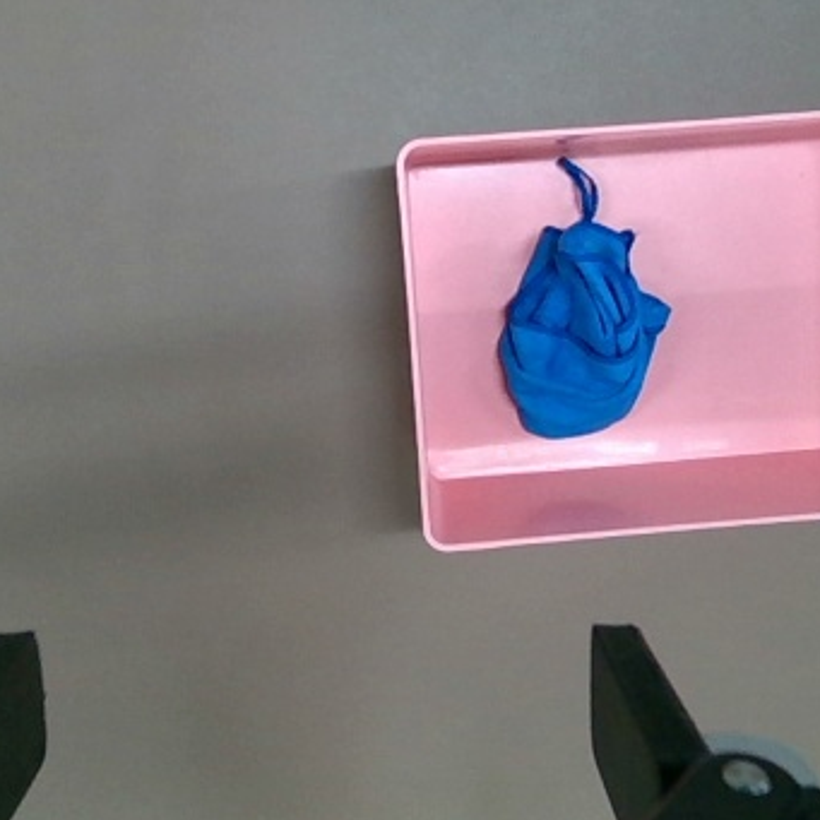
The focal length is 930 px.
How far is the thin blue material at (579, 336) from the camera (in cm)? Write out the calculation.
Real size ≈ 14.6 cm
Edge pixels: (543, 437), (617, 231)
Size in pixels = √((617 - 543)² + (437 - 231)²) = 219 px
Depth = focal length · real size / size in pixels = 930 · 14.6 / 219 = 62.0 cm
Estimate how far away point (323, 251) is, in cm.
61.8
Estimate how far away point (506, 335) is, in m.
0.620
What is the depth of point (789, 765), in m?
0.676
